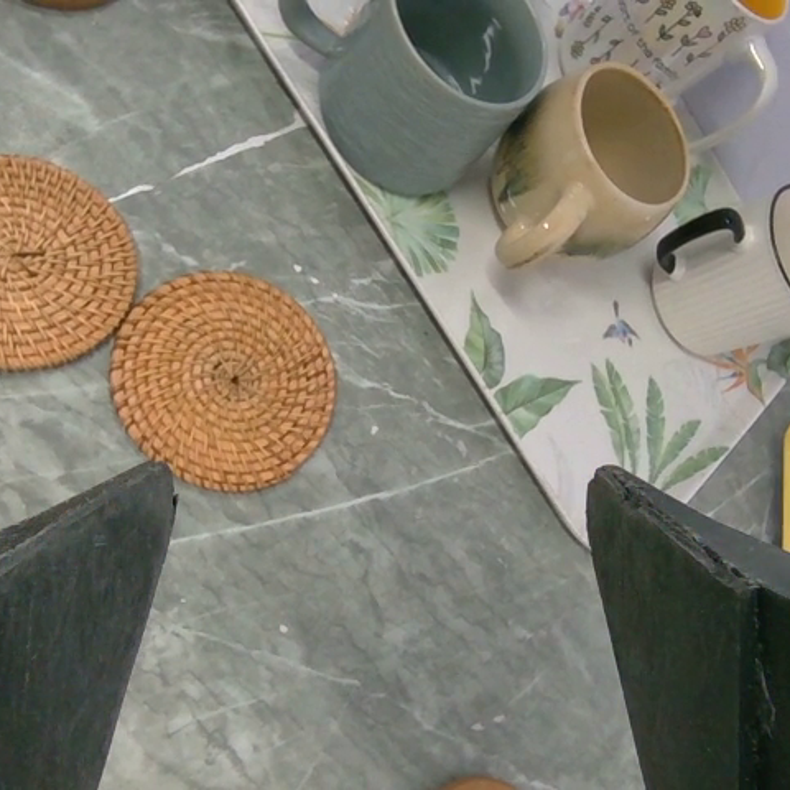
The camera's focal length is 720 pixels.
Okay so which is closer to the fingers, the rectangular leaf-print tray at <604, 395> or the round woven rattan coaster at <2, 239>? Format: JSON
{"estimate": "round woven rattan coaster"}

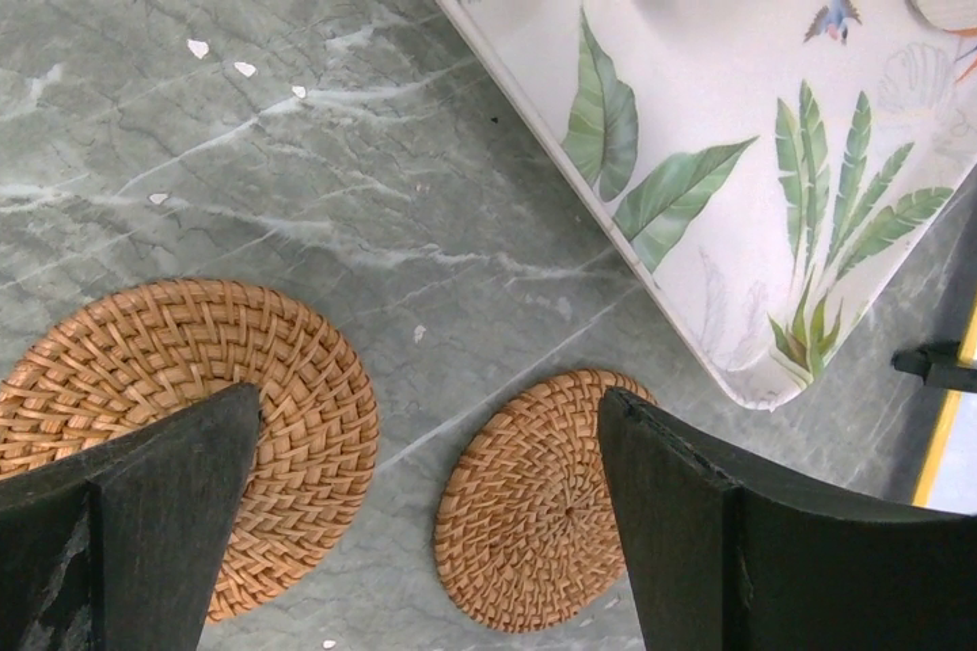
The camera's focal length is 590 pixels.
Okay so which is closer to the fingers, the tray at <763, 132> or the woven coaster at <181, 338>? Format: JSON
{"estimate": "woven coaster"}

